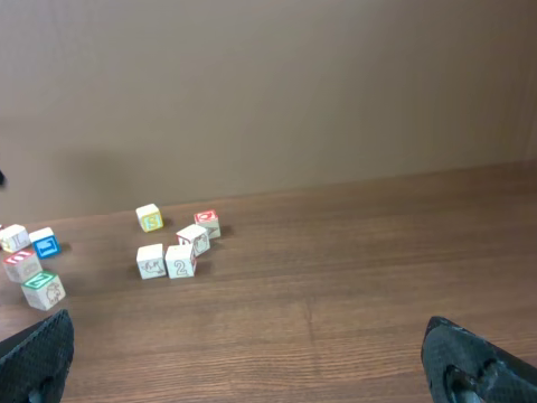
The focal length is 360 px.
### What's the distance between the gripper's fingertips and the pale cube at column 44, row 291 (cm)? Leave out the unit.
39.4

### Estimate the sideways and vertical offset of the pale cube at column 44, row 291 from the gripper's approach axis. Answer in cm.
left 23.2 and down 19.1

